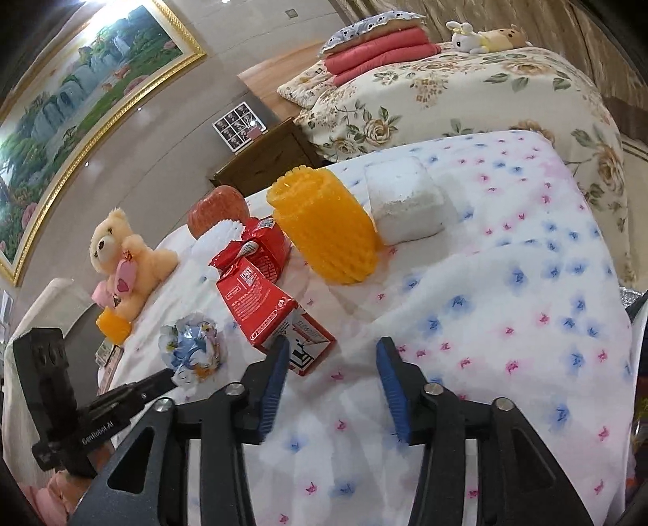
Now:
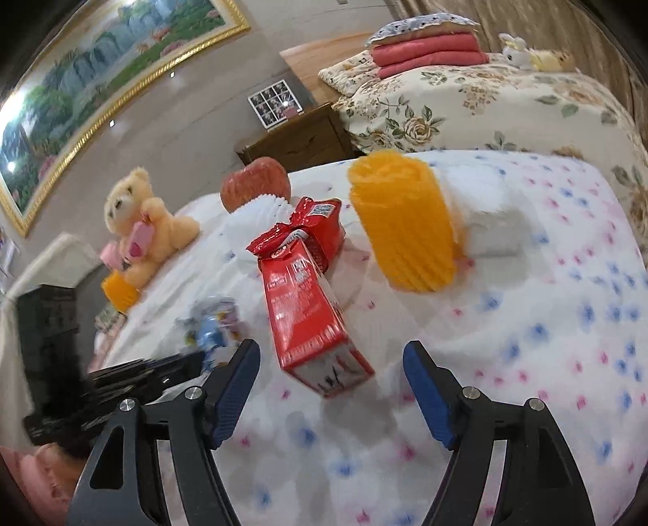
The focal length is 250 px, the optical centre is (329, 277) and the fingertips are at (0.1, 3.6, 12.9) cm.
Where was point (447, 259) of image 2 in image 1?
[364, 252]
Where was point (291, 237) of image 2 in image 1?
[243, 250]
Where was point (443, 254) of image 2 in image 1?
[359, 248]
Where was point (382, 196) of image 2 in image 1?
[295, 208]
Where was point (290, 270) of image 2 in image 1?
[240, 280]
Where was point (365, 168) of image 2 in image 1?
[284, 186]
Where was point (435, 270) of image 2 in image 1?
[355, 263]
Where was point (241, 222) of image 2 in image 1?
[203, 248]
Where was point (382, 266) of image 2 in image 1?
[314, 266]
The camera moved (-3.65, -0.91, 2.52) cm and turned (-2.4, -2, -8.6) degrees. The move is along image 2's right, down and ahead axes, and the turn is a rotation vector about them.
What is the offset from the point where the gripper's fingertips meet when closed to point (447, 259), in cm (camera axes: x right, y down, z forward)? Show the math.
Same point in image 1: (364, 252)
Lens distortion: too large to triangulate
Depth ~ 13.3 cm
Right of the camera ~ 6.8 cm
Down from the camera ~ -1.1 cm
From the fingertips = (right, down, depth) - fingertips = (6.8, -1.1, 13.3) - (0.1, 3.6, 12.9) = (6.7, -4.7, 0.4) cm
If I closed now, would that point be between the fingertips? no
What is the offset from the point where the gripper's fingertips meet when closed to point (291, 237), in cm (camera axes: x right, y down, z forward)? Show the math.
Same point in image 1: (243, 250)
Lens distortion: too large to triangulate
Depth ~ 16.1 cm
Right of the camera = (x - centre x) * depth / focal length = (291 - 329) * 16.1 / 250 = -2.4 cm
Down from the camera = (y - centre y) * depth / focal length = (237 - 277) * 16.1 / 250 = -2.6 cm
From the fingertips = (right, down, depth) - fingertips = (-2.4, -2.6, 16.1) - (0.1, 3.6, 12.9) = (-2.5, -6.2, 3.2) cm
If I closed now, would that point be between the fingertips? no
